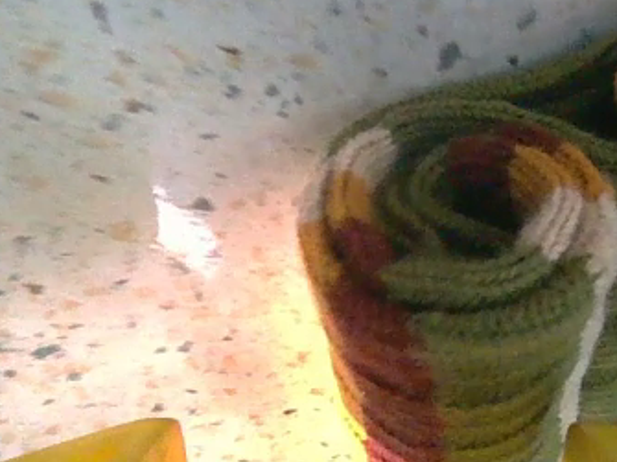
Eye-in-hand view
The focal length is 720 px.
The depth of the tight roll @ (x=459, y=289) is 0.081 m.
Comparing pixel (x=380, y=431) with pixel (x=205, y=405), the object at greater depth is pixel (x=205, y=405).
Measured point to point, pixel (x=205, y=405) and the tight roll @ (x=459, y=289) are 0.065 m apart.
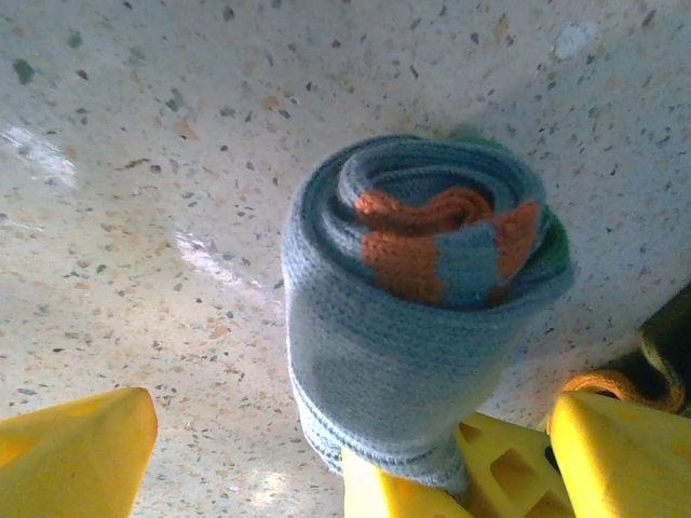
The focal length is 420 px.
The depth of the grey-blue sock @ (x=410, y=356) is 0.074 m.
Comparing pixel (x=212, y=432) with pixel (x=326, y=40), the object at greater depth is pixel (x=212, y=432).
Measured point to point, pixel (x=414, y=53) and the grey-blue sock @ (x=410, y=356) are 0.065 m apart.
